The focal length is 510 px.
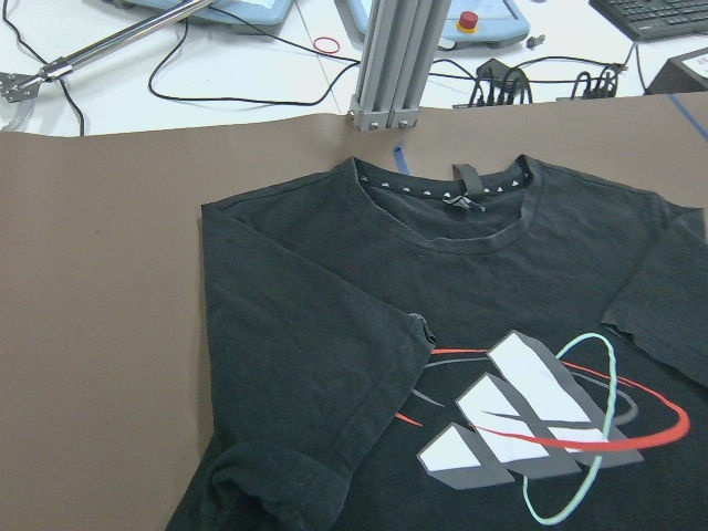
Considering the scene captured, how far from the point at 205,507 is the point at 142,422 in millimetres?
78

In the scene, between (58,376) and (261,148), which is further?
(261,148)

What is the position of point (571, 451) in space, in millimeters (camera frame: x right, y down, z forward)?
(154, 131, 366)

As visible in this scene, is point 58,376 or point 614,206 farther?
point 614,206

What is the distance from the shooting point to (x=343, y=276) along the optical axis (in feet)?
1.384

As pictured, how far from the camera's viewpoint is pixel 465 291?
17.07 inches

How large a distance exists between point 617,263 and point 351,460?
31.2cm

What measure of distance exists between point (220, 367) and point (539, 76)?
727 millimetres

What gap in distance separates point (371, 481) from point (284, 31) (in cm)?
70.0

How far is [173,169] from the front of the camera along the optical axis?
46.7 centimetres

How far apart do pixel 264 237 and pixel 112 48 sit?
42.1 cm

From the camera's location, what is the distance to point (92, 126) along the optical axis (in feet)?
2.059

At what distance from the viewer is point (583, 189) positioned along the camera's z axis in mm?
528

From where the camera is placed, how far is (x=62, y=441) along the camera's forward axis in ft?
1.062

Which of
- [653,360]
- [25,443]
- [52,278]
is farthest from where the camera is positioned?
[653,360]

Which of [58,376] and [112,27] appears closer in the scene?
[58,376]

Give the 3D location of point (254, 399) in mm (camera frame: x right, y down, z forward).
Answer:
(-68, 89, 350)

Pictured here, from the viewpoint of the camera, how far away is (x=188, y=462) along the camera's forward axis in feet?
1.083

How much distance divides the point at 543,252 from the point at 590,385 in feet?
0.422

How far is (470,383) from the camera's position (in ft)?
1.266

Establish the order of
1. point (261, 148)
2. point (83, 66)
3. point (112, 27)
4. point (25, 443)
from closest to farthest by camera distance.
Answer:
point (25, 443)
point (261, 148)
point (83, 66)
point (112, 27)

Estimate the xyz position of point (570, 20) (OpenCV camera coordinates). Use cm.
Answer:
(40.3, -46.3, 95.8)

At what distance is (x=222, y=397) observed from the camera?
347 mm
